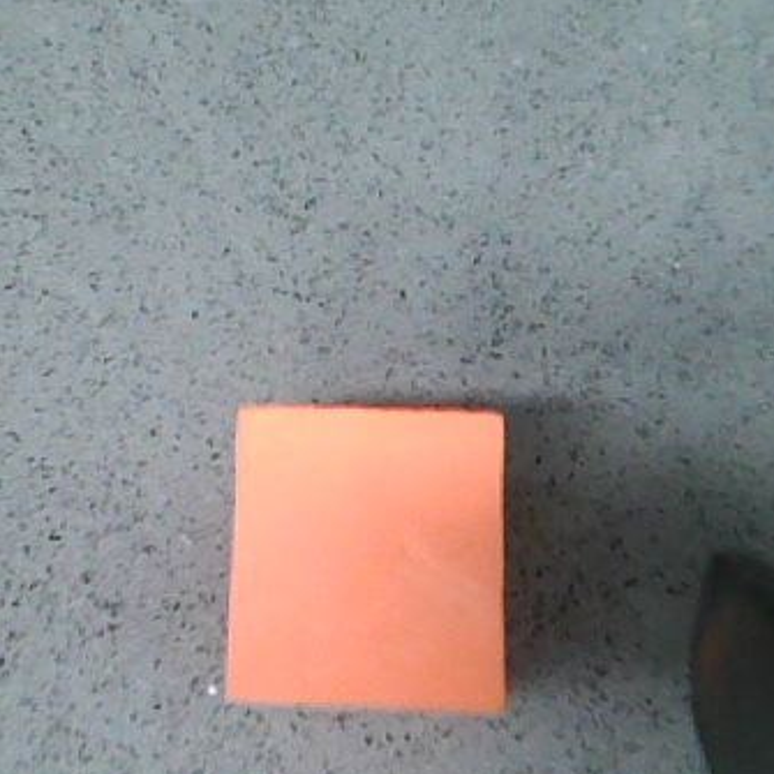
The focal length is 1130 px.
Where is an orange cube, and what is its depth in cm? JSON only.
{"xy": [368, 530], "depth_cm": 24.4}
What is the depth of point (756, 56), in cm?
34.6
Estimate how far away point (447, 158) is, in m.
0.339
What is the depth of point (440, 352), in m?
0.319
